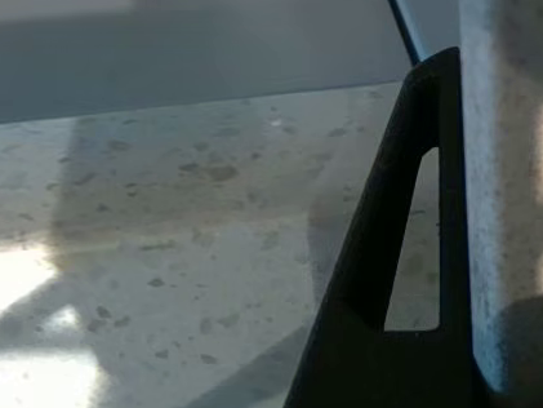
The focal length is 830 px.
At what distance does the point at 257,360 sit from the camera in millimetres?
153

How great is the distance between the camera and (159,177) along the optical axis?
143 millimetres

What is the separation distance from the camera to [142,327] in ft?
0.48

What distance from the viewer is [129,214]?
0.451ft

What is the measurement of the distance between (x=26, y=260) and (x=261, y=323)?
3.8cm

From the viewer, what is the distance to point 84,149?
0.15 metres

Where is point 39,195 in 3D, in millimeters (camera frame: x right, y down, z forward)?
(-35, -2, 142)

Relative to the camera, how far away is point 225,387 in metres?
0.16

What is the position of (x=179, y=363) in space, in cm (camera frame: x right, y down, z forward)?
(-1.5, 2.7, 15.2)

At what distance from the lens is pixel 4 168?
0.15 meters

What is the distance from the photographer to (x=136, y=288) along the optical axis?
14.2 cm

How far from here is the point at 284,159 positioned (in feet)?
0.47

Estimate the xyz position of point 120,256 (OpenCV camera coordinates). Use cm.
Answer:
(-2.2, 0.8, 13.8)
